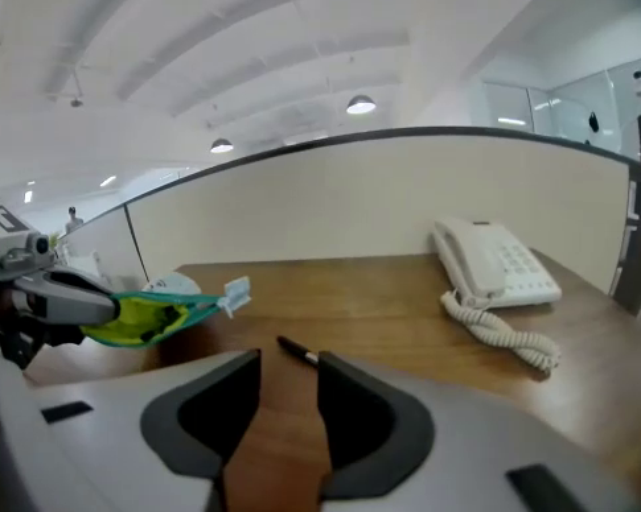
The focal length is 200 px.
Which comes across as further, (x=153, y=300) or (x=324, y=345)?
(x=324, y=345)

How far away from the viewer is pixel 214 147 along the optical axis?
3.43 m

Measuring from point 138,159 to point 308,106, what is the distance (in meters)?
3.94

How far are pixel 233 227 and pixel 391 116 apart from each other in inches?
202.37

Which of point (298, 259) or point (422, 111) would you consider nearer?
point (298, 259)

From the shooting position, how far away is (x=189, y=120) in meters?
3.45

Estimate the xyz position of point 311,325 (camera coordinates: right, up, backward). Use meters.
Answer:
(-0.011, -0.092, -0.257)

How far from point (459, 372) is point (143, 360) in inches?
14.45

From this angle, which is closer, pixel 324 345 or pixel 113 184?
pixel 324 345

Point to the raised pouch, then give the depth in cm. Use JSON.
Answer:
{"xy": [148, 314], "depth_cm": 14.9}

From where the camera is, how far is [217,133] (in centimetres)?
413.4

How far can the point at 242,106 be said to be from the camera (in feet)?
11.32

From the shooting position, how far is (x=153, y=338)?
144 millimetres

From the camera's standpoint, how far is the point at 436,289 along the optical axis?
0.983 ft

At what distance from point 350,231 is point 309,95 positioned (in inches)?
182.19

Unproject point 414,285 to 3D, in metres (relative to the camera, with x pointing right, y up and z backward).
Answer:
(0.156, -0.049, -0.322)

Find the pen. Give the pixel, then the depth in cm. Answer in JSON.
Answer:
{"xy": [299, 351], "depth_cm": 20.4}

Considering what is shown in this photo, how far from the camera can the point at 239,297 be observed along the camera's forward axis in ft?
0.64

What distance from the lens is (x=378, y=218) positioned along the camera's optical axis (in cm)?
43.2
